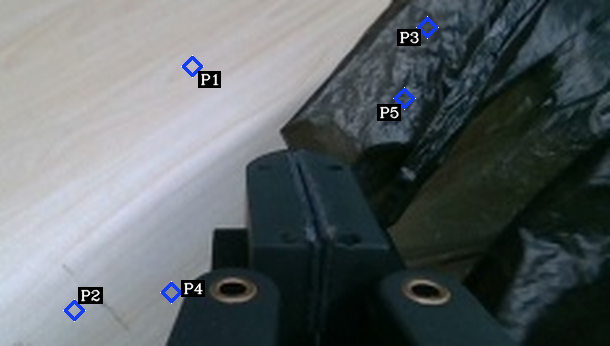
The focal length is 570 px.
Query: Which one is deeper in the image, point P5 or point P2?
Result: point P2
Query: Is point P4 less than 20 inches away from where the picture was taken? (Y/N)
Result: Y
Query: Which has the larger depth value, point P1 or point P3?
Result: point P1
